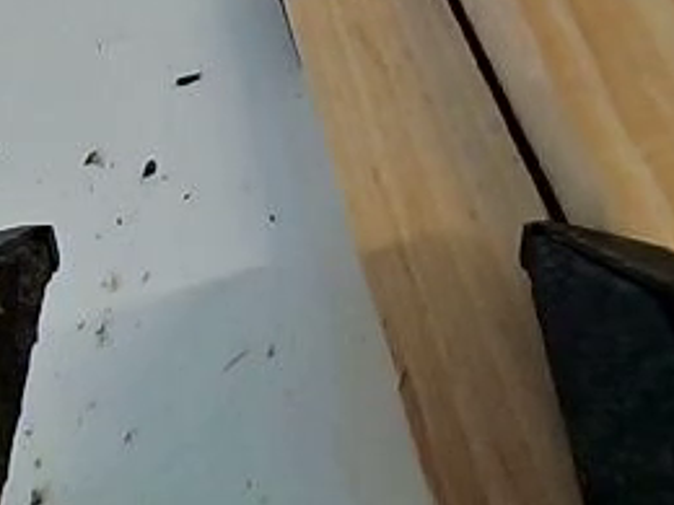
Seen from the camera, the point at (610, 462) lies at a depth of 83 mm.
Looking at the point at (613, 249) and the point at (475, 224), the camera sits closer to the point at (613, 249).
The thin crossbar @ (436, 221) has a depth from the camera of 110 mm.
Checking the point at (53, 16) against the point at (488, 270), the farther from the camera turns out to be the point at (53, 16).
